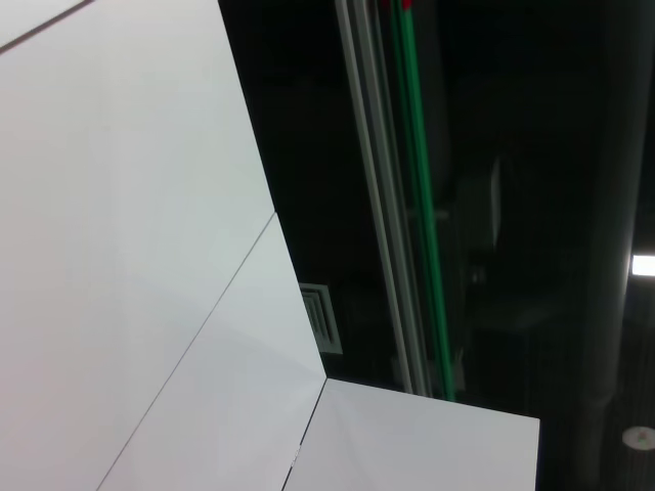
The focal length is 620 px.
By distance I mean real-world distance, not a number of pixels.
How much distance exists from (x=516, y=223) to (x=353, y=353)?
128.9 cm

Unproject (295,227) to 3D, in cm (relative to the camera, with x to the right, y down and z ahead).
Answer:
(-12.6, -10.3, 304.3)

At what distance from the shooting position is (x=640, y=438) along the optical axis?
3.483 meters

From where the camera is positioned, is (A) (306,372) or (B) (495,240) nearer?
(A) (306,372)

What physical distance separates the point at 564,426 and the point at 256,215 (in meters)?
3.203

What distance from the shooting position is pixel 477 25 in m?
2.235

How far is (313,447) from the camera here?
1.100 m

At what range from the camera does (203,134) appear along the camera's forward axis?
2.658 feet

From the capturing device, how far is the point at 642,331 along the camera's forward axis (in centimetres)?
296.6

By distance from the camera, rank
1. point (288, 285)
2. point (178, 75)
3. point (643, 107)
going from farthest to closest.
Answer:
point (643, 107)
point (288, 285)
point (178, 75)

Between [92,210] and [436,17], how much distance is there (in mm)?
1929

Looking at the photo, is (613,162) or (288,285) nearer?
(288,285)

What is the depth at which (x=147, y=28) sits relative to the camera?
2.326 feet

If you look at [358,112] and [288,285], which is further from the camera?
[358,112]

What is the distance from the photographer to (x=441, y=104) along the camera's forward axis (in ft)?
8.128

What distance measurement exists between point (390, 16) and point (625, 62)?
0.828m

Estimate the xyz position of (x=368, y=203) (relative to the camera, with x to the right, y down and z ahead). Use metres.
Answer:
(0.216, -0.206, 2.799)

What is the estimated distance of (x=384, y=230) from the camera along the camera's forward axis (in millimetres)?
2872

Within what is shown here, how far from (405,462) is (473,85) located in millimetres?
1709

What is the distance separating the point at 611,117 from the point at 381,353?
175.9 centimetres

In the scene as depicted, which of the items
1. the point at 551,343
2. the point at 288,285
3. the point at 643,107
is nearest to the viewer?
the point at 288,285

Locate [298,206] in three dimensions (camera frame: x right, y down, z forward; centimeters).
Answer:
(-10.7, -20.2, 293.9)

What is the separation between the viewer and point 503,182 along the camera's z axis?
8.627 ft
